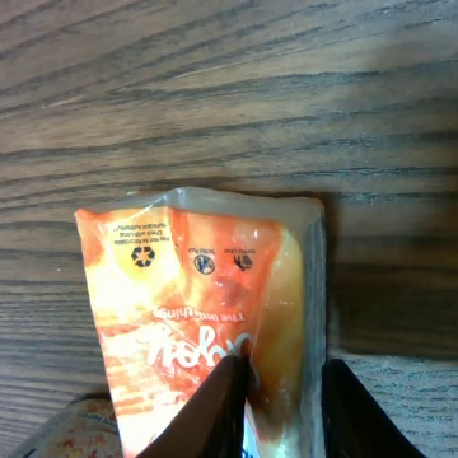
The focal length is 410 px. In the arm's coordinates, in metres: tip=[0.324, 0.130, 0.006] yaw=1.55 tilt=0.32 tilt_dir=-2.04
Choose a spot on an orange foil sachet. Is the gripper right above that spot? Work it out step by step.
Orange foil sachet: at (205, 258)
Spot straight below the gripper: (287, 378)
Gap right in the image ≈ -0.020 m
Gap up in the image ≈ 0.027 m
Image right, in the arm's axes = (cos(yaw), sin(yaw)) = (cos(1.55), sin(1.55)) = (0.021, 1.000)
Image up, in the arm's axes = (-sin(yaw), cos(yaw)) = (-1.000, 0.021)
Move = gap right × image right + gap up × image up = -0.020 × (0.021, 1.000) + 0.027 × (-1.000, 0.021) = (-0.027, -0.019) m
Goal = tip + move = (0.324, 0.130) + (-0.027, -0.019) = (0.297, 0.111) m
Length of the move = √((-0.027)² + (-0.019)²) = 0.033 m
Lined up (within 0.02 m)? 0.033 ≥ 0.02, so no
